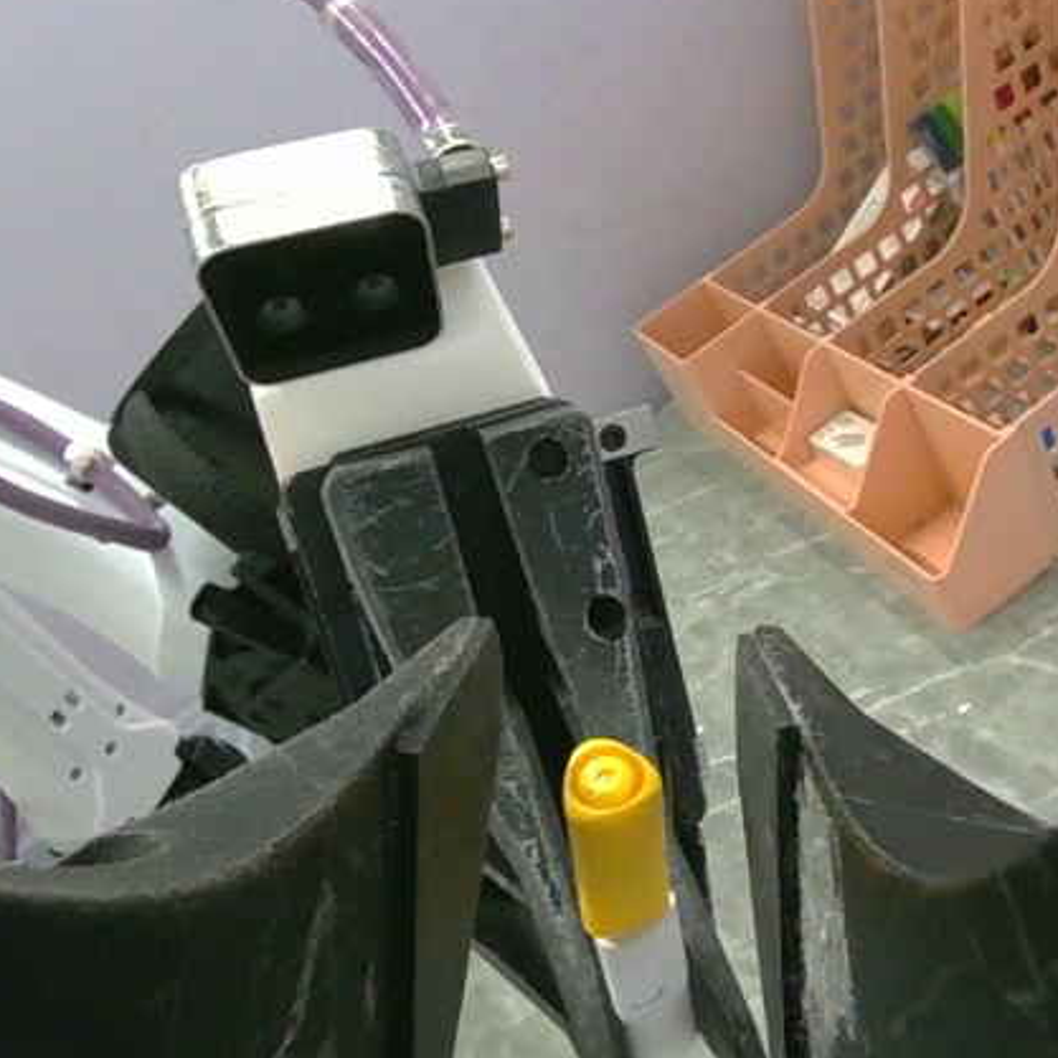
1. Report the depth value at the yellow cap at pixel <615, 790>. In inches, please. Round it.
5 inches.
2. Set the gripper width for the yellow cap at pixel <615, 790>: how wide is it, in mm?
About 12 millimetres, judging by the image.
